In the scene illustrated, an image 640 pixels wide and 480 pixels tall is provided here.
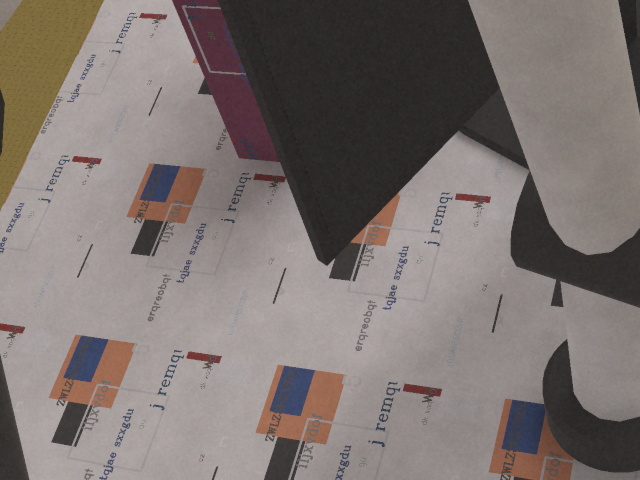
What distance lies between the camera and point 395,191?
789 mm

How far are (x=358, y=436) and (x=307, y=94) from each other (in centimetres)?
25.5

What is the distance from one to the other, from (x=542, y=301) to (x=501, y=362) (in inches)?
2.06

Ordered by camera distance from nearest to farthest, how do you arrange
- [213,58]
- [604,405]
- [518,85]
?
[518,85] → [604,405] → [213,58]

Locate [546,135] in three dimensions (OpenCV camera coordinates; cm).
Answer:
(9.0, -4.2, 51.6)

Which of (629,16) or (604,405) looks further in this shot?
(629,16)

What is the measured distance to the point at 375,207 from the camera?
781 millimetres

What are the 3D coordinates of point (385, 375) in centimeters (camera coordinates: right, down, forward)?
(4.3, 8.9, 85.0)

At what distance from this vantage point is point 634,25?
94.5 centimetres

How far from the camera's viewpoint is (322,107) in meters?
0.691

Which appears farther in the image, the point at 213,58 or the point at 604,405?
the point at 213,58

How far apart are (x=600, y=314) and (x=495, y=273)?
0.213 m

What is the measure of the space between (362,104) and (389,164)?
0.062 metres

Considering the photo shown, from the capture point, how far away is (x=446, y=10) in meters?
0.734

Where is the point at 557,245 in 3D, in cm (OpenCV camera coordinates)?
(11.4, 0.3, 62.5)

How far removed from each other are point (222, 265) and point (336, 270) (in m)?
0.085

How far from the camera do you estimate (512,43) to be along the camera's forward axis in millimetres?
459

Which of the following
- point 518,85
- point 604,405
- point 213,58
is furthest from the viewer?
point 213,58

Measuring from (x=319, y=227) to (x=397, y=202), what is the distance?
0.193 metres

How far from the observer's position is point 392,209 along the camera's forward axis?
0.927 metres

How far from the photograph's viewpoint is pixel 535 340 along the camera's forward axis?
0.841 m

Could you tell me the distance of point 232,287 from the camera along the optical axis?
0.918 meters

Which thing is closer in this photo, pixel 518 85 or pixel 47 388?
pixel 518 85
